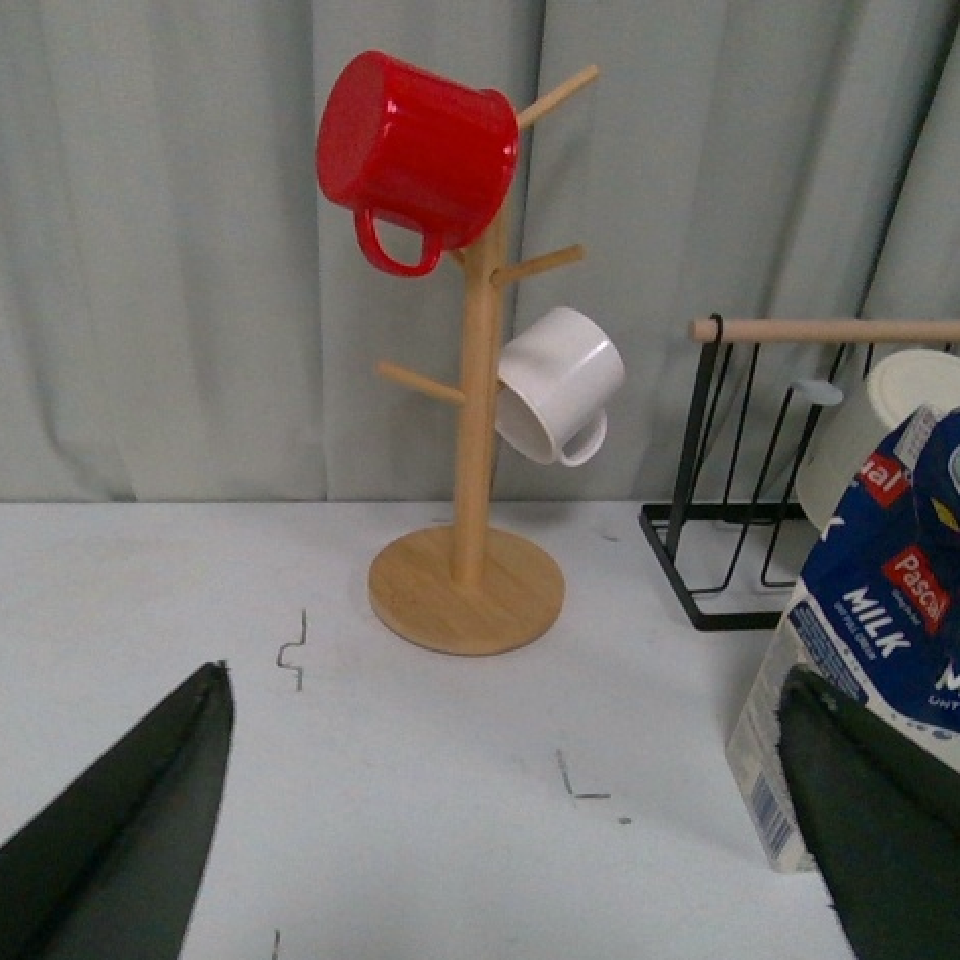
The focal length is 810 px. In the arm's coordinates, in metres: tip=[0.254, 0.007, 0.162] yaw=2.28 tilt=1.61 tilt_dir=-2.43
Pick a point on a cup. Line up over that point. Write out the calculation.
Cup: at (419, 147)
Going straight down, the gripper lands: below the image
Error right in the image ≈ -0.008 m
Error up in the image ≈ 0.287 m
Image right, in the arm's axes = (cos(yaw), sin(yaw)) = (cos(2.28), sin(2.28)) = (-0.651, 0.759)
Image up, in the arm's axes = (-sin(yaw), cos(yaw)) = (-0.759, -0.651)
Move = error right * image right + error up * image up = -0.008 * (-0.651, 0.759) + 0.287 * (-0.759, -0.651) = (-0.213, -0.193) m
New position = tip + move = (0.254, 0.007) + (-0.213, -0.193) = (0.041, -0.186) m
Distance to move = sqrt((-0.213)^2 + (-0.193)^2) = 0.287 m
Lined up before moving (within 0.02 m)? 0.287 >= 0.02, so no
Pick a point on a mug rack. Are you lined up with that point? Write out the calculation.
Mug rack: at (715, 335)
Going straight down, the gripper lands: below the image
Error right in the image ≈ 0.167 m
Error up in the image ≈ 0.372 m
Image right, in the arm's axes = (cos(yaw), sin(yaw)) = (cos(2.28), sin(2.28)) = (-0.651, 0.759)
Image up, in the arm's axes = (-sin(yaw), cos(yaw)) = (-0.759, -0.651)
Move = error right * image right + error up * image up = 0.167 * (-0.651, 0.759) + 0.372 * (-0.759, -0.651) = (-0.391, -0.115) m
New position = tip + move = (0.254, 0.007) + (-0.391, -0.115) = (-0.137, -0.108) m
Distance to move = sqrt((-0.391)^2 + (-0.115)^2) = 0.408 m
Lined up (within 0.02 m)? 0.408 >= 0.02, so no
